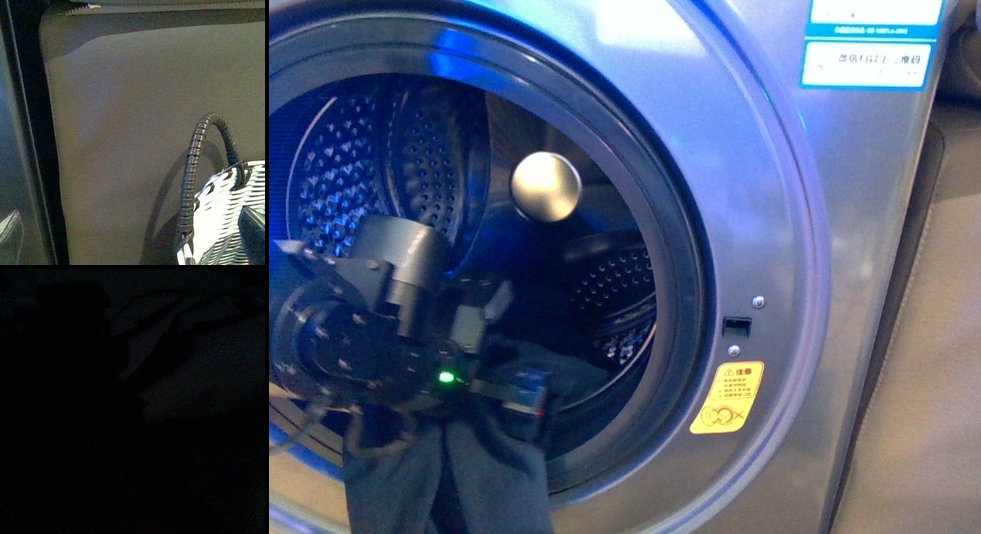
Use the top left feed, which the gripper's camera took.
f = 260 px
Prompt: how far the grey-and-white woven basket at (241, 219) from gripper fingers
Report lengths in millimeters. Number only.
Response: 44

